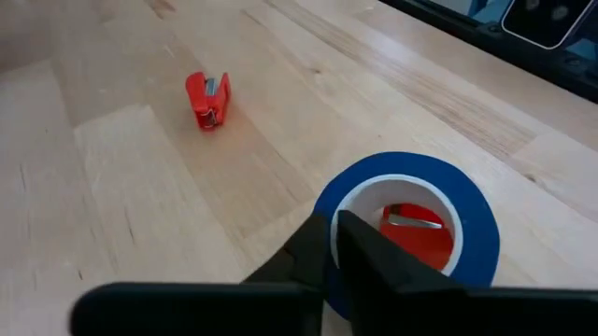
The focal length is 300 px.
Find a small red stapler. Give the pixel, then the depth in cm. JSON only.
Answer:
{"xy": [411, 230], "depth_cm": 11.5}

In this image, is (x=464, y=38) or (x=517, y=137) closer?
(x=517, y=137)

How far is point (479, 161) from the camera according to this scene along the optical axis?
6.47 inches

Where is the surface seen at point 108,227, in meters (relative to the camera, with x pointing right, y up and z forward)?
(-0.093, -0.027, 0.145)

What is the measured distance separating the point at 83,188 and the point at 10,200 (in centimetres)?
3.6

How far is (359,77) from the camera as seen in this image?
214 millimetres

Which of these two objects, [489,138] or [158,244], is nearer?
[158,244]

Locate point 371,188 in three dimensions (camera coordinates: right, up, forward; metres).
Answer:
(0.025, -0.006, 0.108)

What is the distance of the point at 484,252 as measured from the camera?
9.1 centimetres

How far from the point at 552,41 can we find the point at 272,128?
0.199 m

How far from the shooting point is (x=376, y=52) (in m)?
0.235

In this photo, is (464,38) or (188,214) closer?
(188,214)

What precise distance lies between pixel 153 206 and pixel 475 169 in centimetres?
16.9

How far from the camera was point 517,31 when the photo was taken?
0.216m

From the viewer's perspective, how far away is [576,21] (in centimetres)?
19.1

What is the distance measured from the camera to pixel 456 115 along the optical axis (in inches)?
7.39

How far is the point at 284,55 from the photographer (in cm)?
23.5

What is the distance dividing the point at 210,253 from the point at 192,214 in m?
0.024
